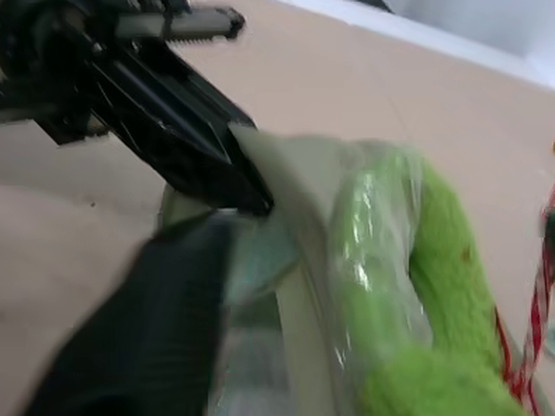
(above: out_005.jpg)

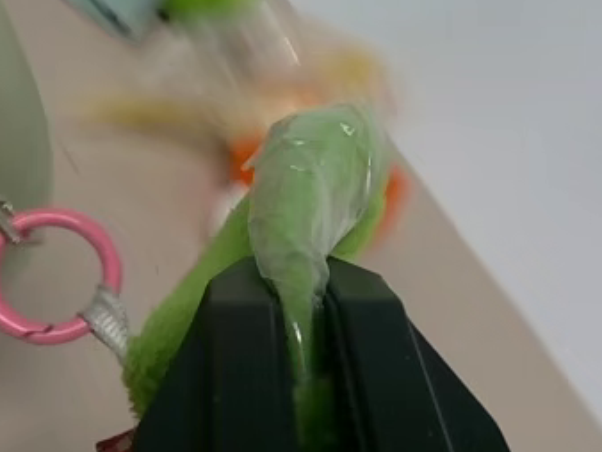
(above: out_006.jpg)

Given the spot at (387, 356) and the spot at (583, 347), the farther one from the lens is the spot at (583, 347).
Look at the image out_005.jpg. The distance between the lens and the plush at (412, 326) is 9.3 centimeters.
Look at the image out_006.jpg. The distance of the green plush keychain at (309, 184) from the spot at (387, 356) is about 3.1 centimeters.
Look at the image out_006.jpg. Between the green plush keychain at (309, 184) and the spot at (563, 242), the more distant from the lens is the spot at (563, 242).
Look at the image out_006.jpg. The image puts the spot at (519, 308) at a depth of 61.5 centimeters.
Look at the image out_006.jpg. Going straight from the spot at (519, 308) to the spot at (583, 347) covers 5.6 centimeters.
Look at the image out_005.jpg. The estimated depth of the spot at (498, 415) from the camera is 8.2 centimeters.
